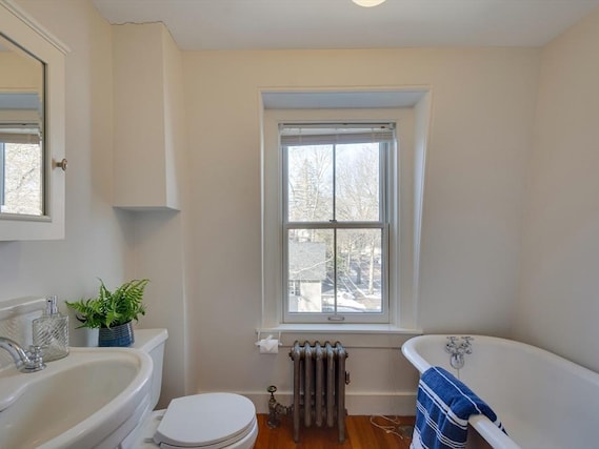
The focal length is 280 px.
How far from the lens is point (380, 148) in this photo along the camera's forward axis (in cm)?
196

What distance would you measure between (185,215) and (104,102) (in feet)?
2.23

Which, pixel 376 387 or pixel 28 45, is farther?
pixel 376 387

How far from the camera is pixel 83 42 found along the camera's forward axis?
3.89ft

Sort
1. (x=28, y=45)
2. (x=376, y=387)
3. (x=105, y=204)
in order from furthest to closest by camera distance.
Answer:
(x=376, y=387)
(x=105, y=204)
(x=28, y=45)

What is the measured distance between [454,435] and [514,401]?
2.78 ft

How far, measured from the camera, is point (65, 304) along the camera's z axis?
1088 mm

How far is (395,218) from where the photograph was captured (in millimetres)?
1917

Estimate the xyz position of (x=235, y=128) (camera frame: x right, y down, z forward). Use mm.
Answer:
(-393, -579, 1659)

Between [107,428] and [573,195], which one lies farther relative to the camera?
[573,195]

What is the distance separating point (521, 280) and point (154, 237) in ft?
7.32

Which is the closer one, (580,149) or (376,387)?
(580,149)

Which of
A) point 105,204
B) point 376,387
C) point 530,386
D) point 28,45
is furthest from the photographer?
point 376,387

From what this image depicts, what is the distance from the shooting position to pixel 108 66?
134 centimetres

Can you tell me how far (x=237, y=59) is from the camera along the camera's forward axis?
1.61 m

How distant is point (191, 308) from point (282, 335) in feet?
1.99

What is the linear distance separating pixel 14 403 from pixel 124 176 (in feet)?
3.23

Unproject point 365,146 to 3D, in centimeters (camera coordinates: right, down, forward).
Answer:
(45, -54, 195)

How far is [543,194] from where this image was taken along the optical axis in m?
1.64

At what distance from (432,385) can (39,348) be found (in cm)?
147

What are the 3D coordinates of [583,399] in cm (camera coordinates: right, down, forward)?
(128, 79, 132)

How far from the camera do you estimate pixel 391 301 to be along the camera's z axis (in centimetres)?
196

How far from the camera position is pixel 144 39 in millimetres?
1360
